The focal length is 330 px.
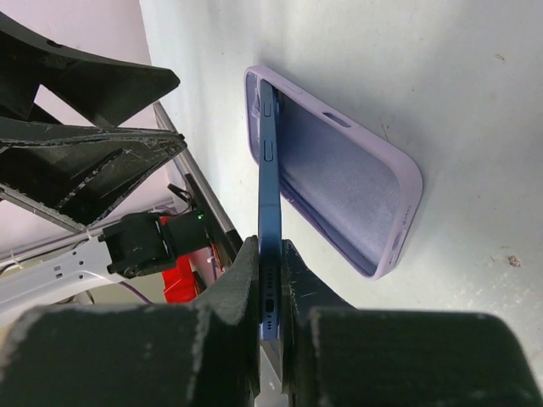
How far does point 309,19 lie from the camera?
0.576 ft

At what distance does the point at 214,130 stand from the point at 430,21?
0.291m

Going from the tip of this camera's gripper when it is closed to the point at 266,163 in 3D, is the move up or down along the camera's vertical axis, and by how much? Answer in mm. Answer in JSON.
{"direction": "up", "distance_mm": 32}

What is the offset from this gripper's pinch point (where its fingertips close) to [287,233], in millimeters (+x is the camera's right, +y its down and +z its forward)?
(14, 14, 138)

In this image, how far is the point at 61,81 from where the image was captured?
0.221 metres

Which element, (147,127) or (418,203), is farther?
(147,127)

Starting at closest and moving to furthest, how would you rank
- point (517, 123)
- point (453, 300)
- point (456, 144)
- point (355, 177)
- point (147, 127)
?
point (517, 123), point (456, 144), point (453, 300), point (355, 177), point (147, 127)

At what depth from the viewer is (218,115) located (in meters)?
0.352

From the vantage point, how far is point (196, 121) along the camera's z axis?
0.438m

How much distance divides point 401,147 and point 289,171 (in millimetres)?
108

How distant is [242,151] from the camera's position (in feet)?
1.057

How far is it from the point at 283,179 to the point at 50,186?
15.0 cm

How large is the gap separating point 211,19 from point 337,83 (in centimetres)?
17.4

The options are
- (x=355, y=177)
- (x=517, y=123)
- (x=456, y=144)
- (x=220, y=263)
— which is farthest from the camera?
(x=220, y=263)

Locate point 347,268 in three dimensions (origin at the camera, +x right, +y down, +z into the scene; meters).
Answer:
(0.050, 0.047, 0.219)

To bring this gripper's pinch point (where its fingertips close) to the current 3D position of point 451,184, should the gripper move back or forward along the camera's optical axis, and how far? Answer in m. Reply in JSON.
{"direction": "back", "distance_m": 0.020}

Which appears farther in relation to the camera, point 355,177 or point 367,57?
point 355,177

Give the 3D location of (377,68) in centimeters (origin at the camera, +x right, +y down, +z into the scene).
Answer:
(4.6, -5.7, 14.5)

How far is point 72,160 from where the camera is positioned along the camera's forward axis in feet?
0.565

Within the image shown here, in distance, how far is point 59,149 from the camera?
6.52 inches

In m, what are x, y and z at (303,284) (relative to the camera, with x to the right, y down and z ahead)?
(0.008, 0.023, 0.089)

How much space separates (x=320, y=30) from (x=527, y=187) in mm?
121

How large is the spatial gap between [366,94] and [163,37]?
39.7cm

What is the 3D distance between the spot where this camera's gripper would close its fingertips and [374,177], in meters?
0.062

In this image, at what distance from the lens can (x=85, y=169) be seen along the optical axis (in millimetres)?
178

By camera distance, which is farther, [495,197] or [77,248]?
[77,248]

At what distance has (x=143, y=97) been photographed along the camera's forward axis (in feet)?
0.797
